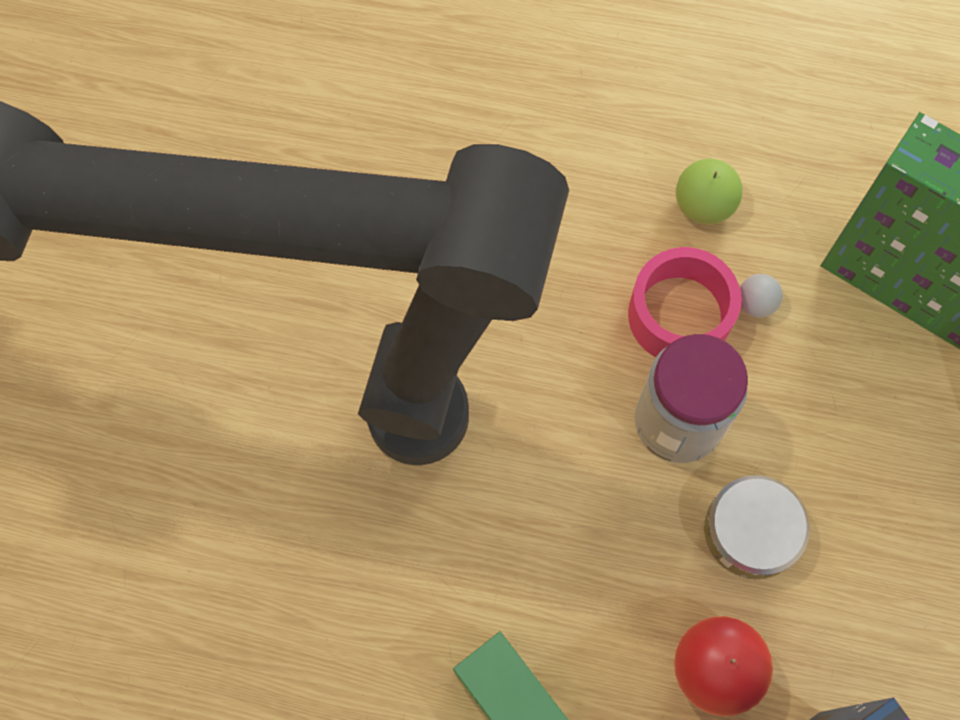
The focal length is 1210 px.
### From the camera's point of view, is the spot at pixel (471, 460) more than 60 in away?
No.

### Find the distance between the ball @ (761, 295) and the camera. Report lengths in inches. Leave out the unit.
42.6

### Straight-line distance, the can @ (756, 527) to the spot at pixel (98, 339) (inches)? Leave out the unit.
24.2

### Distance of the jar @ (691, 398) relative to the ball @ (761, 295) (inches)? Leave out the unit.
6.9

### So is the jar @ (691, 398) further from the camera than 60 in, would you say?
No.

### Please tell me the depth of the can @ (756, 527) as seen from the camera. Report lengths in inches. Leave out the unit.
40.1

